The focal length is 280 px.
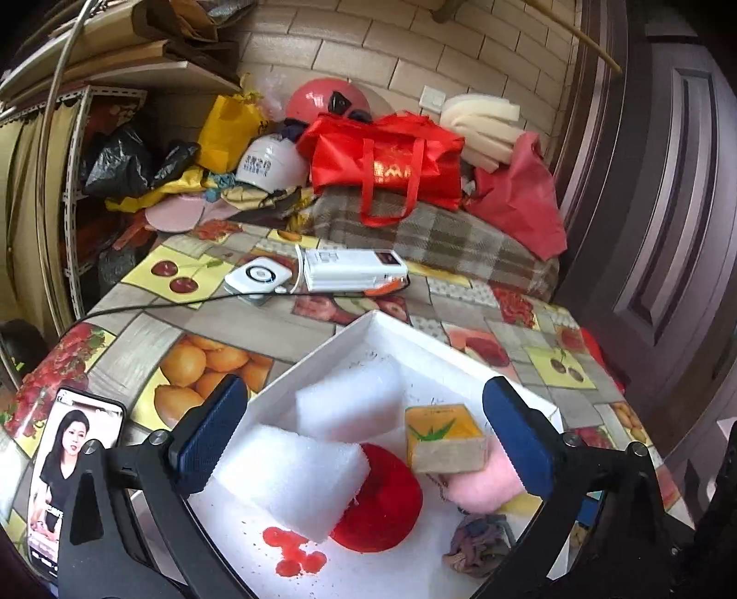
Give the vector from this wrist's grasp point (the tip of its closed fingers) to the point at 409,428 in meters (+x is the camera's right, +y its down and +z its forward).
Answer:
(0.030, 0.051, 0.047)

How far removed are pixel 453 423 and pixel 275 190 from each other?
0.698 m

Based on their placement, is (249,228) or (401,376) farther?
(249,228)

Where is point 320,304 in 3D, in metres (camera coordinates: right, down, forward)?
(-0.058, 0.003, 0.367)

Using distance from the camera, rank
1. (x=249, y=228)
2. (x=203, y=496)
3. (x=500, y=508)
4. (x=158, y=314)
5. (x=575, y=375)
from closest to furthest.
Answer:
(x=203, y=496) < (x=500, y=508) < (x=158, y=314) < (x=575, y=375) < (x=249, y=228)

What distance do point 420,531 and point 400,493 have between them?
0.056 metres

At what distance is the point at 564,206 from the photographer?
73.6cm

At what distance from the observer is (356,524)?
0.110m

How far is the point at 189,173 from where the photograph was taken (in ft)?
2.018

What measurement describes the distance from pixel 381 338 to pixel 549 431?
24.3 centimetres

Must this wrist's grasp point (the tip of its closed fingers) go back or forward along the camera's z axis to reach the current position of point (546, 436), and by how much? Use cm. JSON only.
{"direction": "back", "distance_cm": 6.4}

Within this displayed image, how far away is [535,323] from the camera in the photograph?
0.519 m

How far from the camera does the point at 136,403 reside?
15.4cm

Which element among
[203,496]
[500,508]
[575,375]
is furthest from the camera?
[575,375]

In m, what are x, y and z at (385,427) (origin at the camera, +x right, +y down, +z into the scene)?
(0.016, 0.101, 0.212)

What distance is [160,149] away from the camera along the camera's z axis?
617 mm

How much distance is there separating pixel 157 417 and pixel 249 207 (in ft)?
1.979

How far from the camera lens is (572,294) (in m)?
0.744

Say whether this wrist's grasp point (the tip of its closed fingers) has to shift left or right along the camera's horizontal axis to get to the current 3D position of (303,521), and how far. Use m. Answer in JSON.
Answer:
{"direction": "left", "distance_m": 0.026}

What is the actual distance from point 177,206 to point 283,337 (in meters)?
0.611

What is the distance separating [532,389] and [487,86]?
1.024 m

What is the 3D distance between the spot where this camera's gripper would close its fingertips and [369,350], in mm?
171

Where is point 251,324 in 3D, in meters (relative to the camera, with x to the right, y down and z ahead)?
(-0.122, 0.025, 0.287)

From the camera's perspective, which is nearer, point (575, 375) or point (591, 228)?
point (575, 375)

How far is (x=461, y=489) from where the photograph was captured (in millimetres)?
152

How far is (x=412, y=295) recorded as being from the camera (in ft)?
1.553
